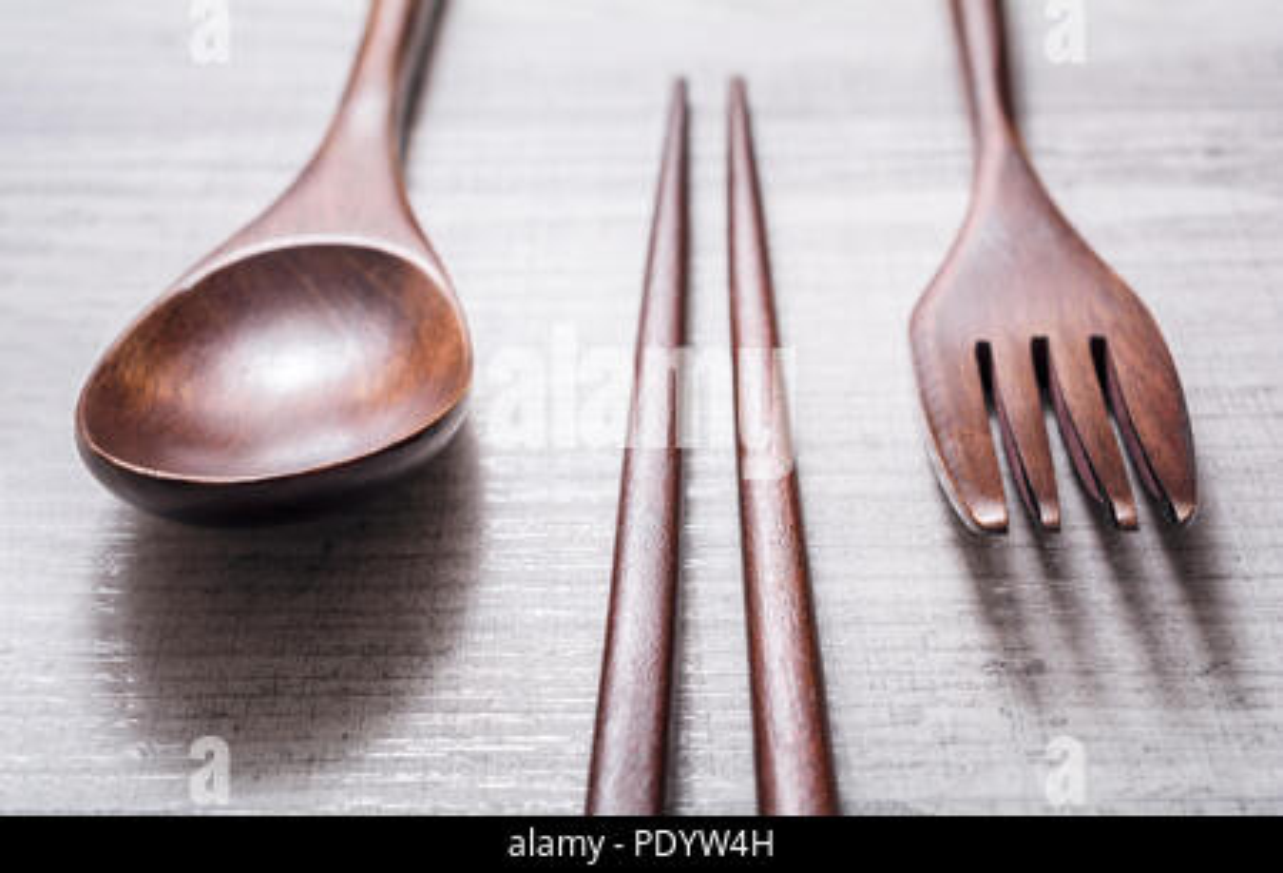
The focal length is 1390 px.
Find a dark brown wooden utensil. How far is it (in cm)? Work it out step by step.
Position in the image: (774, 520)
Edges: (734, 87), (796, 811)
Apparent size = √((796 − 734)² + (811 − 87)²) = 727 px
True size ≈ 7.5 cm
Distance = focal length × true size / apparent size = 1390 × 7.5 / 727 = 14.3 cm
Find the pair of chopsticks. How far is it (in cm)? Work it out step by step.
Position in the image: (662, 520)
Edges: (685, 87), (765, 811)
Apparent size = √((765 − 685)² + (811 − 87)²) = 728 px
True size ≈ 7.5 cm
Distance = focal length × true size / apparent size = 1390 × 7.5 / 728 = 14.3 cm
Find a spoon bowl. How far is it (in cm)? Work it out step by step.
Position in the image: (277, 383)
Edges: (81, 446), (466, 329)
Apparent size = √((466 − 81)² + (446 − 329)²) = 402 px
True size ≈ 4.6 cm
Distance = focal length × true size / apparent size = 1390 × 4.6 / 402 = 15.9 cm
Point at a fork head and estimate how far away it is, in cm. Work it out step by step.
Position in the image: (1044, 352)
Edges: (982, 158), (1124, 529)
Apparent size = √((1124 − 982)² + (529 − 158)²) = 397 px
True size ≈ 4.6 cm
Distance = focal length × true size / apparent size = 1390 × 4.6 / 397 = 16.1 cm
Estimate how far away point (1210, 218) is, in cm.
18.4
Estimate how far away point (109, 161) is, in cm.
20.0
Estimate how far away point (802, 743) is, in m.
0.13
